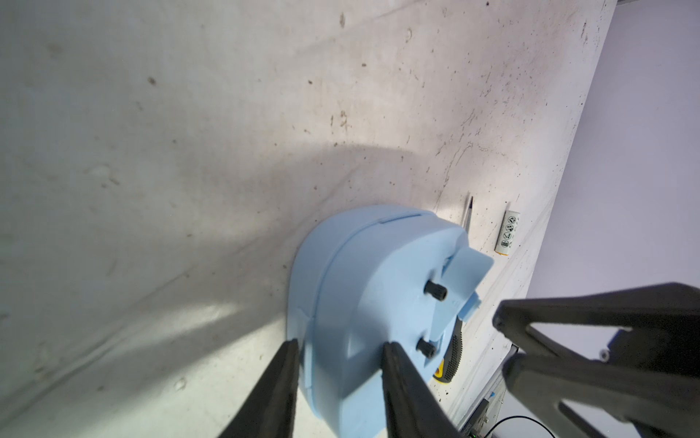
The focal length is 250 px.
fingers to the alarm @ (360, 273) how far
3.6 centimeters away.

